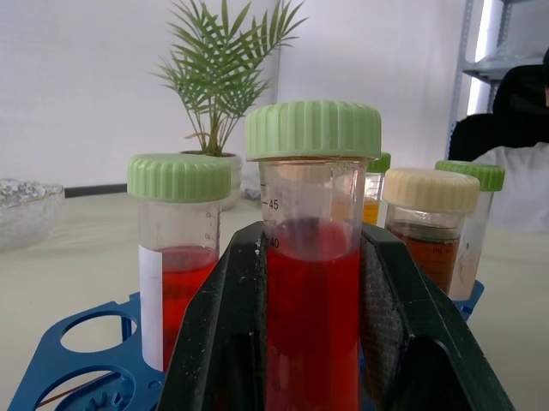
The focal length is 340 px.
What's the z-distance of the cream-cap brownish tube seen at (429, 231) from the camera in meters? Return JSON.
{"result_m": 0.132}
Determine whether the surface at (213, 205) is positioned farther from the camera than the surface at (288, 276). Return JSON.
{"result": true}
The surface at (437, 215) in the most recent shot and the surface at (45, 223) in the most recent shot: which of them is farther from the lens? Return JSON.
{"result": "surface at (45, 223) in the most recent shot"}
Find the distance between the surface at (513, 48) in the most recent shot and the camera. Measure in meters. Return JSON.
{"result_m": 1.245}
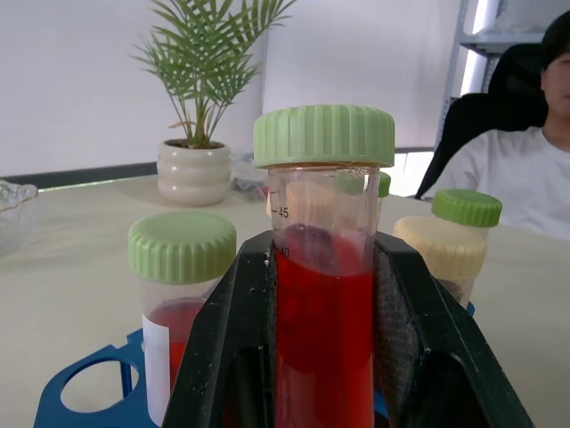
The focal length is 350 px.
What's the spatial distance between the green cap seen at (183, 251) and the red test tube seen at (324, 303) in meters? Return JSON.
{"result_m": 0.047}
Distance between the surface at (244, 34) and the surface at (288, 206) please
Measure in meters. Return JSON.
{"result_m": 0.411}
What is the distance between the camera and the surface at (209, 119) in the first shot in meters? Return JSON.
{"result_m": 0.491}
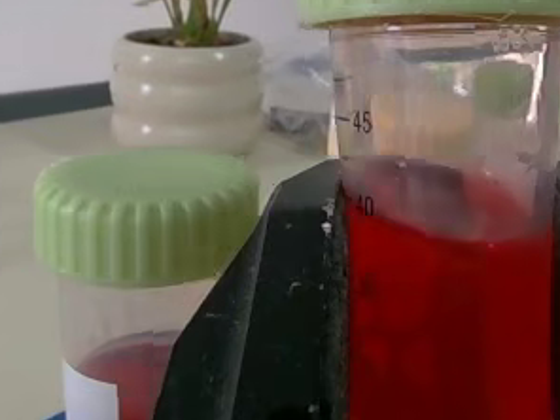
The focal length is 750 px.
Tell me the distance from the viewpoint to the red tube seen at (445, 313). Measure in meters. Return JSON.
{"result_m": 0.079}
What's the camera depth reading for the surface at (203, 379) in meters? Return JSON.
{"result_m": 0.065}
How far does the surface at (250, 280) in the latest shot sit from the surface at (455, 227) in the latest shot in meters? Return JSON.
{"result_m": 0.022}
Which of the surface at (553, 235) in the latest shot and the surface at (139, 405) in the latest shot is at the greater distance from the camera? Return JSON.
{"result": "surface at (139, 405) in the latest shot"}
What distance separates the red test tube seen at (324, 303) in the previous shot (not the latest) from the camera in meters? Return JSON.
{"result_m": 0.083}
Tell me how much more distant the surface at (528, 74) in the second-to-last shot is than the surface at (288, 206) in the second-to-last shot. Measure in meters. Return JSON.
{"result_m": 0.795}
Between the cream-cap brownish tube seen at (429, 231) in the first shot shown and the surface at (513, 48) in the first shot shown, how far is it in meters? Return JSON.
{"result_m": 1.505}
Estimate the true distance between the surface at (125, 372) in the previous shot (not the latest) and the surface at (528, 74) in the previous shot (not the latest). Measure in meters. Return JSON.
{"result_m": 1.083}
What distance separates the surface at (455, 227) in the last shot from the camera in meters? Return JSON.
{"result_m": 0.078}
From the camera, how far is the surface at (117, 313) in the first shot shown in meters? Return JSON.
{"result_m": 0.159}
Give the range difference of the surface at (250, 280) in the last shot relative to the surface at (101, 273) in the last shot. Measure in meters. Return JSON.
{"result_m": -0.046}
